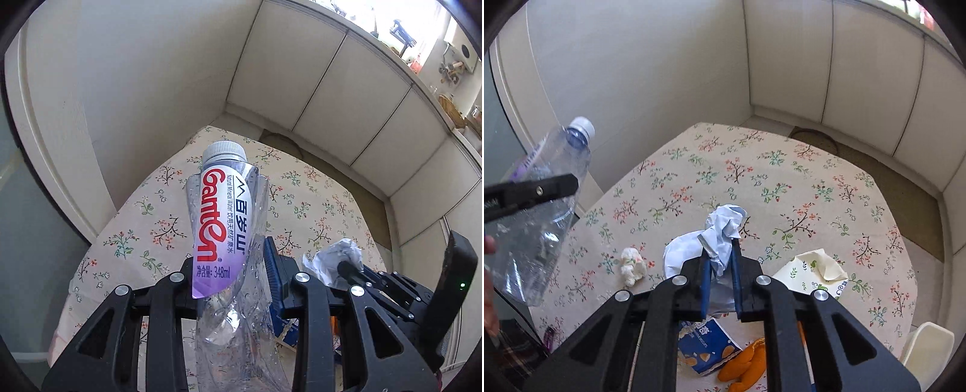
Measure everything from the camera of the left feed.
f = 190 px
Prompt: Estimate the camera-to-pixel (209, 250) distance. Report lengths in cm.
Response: Approx. 7.3 centimeters

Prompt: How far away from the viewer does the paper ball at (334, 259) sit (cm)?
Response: Approx. 19.5 centimeters

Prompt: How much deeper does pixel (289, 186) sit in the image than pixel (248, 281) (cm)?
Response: Approx. 31.7 centimeters

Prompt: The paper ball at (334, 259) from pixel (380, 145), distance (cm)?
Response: Approx. 94.0 centimeters

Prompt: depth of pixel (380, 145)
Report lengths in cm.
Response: Approx. 78.0 centimeters

